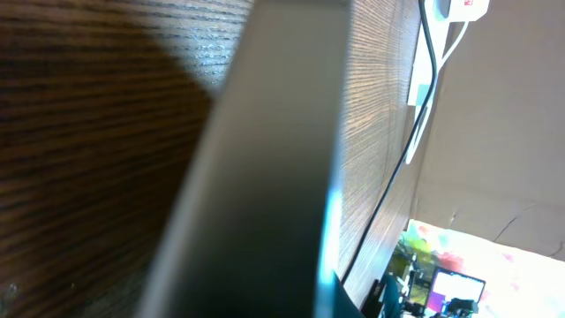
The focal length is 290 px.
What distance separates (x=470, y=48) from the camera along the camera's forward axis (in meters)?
0.675

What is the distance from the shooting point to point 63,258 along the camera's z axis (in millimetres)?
64

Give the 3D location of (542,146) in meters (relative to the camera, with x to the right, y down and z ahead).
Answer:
(0.603, -0.032, 0.660)

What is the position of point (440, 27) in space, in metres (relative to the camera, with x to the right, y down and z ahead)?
(0.179, -0.151, 0.324)

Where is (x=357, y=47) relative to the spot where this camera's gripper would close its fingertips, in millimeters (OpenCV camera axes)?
(48, -105, 86)

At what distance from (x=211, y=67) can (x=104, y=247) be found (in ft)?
0.186

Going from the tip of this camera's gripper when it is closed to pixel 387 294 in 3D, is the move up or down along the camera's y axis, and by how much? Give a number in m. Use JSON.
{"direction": "down", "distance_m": 0.218}

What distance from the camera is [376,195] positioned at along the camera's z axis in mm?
339

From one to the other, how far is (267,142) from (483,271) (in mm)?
2635

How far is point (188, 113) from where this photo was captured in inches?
3.26

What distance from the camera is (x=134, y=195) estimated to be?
0.075 meters

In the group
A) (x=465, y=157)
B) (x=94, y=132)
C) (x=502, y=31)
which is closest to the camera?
(x=94, y=132)

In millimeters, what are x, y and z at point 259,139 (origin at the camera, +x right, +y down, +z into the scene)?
(-5, -4, 62)

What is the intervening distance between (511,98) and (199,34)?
0.815 m

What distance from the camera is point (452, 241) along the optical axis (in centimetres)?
217.2

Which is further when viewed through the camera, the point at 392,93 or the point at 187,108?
the point at 392,93

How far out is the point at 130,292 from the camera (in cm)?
6.7

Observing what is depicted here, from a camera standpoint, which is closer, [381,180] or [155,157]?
[155,157]

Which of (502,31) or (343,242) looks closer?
(343,242)

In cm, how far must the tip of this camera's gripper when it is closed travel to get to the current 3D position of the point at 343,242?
18.3

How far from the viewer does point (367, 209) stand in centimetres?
31.5

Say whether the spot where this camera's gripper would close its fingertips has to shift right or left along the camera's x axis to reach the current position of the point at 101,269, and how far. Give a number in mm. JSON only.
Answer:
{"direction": "left", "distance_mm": 45}

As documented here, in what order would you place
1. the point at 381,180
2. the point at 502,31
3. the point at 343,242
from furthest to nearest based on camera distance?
1. the point at 502,31
2. the point at 381,180
3. the point at 343,242

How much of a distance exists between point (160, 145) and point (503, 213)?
3.001 feet

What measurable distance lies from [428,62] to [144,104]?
1.200 feet

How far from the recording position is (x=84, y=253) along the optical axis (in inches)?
2.66

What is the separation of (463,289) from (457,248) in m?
0.289
